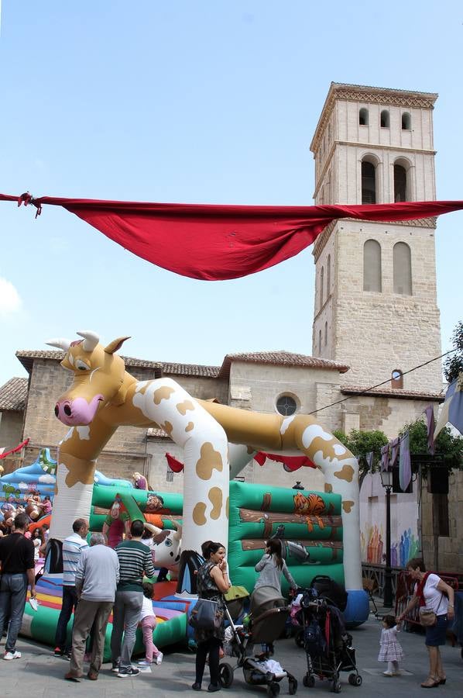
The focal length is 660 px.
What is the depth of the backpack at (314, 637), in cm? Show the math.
Opposite edges: (314, 621), (315, 657)
Physical size: about 38.5 cm
Size in pixels = sqrt((315 - 314)^2 + (657 - 621)^2) = 36 px
Depth = focal length * physical size / size in pixels = 660 * 38.5 / 36 = 705.8 cm
